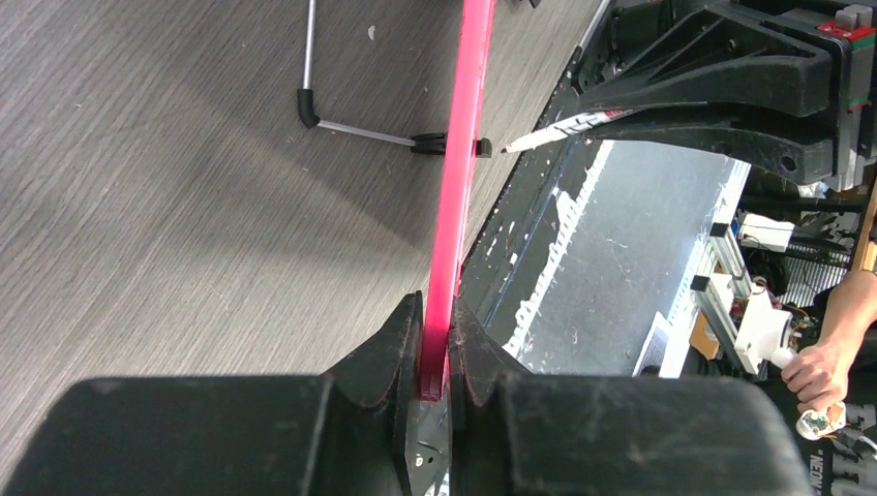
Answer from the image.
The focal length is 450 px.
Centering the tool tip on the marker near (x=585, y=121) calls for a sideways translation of 9 centimetres to the right.
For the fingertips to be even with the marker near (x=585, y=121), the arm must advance 14 centimetres.
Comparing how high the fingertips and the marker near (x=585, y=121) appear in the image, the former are lower.
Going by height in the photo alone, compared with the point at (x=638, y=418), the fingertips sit higher.
